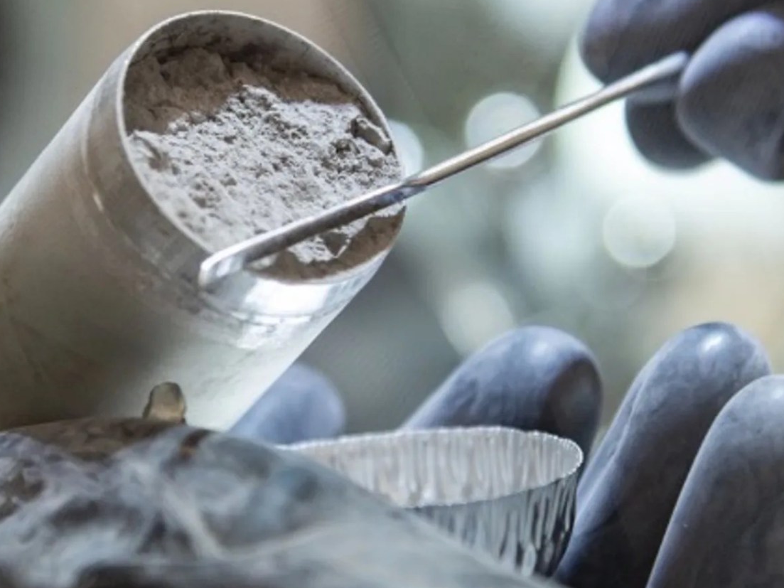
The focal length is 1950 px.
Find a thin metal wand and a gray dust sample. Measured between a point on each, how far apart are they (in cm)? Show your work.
Thin metal wand: pixel (426, 175), depth ≈ 29.4 cm
Gray dust sample: pixel (258, 156), depth ≈ 29.7 cm
Gap in the image plane ≈ 2.6 cm
Depth gap = 29.7 - 29.4 = 0.3 cm
Distance = sqrt(gap in the image plane^2 + depth gap^2) = sqrt(2.6^2 + 0.3^2) = 2.6 cm
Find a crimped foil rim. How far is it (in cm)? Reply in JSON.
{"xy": [448, 464], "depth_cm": 35.5}
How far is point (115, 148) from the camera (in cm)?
28.2
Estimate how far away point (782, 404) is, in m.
0.29
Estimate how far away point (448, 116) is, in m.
0.41
